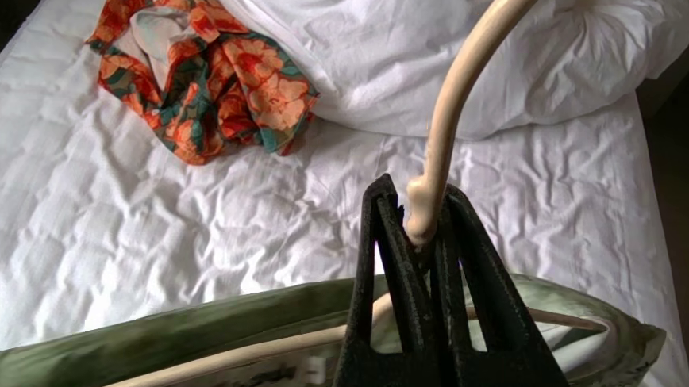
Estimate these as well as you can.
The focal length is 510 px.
viewer distance to the spot at pixel column 647, row 83 (cm): 151.6
depth of the spot at pixel column 557, row 36 (cm): 82.7
the spot at pixel column 59, row 127 depth from viewpoint (cm): 85.4
camera-to-spot at pixel column 232, row 199 distance (cm): 79.9
the spot at pixel column 25, row 143 depth (from camera) (cm): 83.2
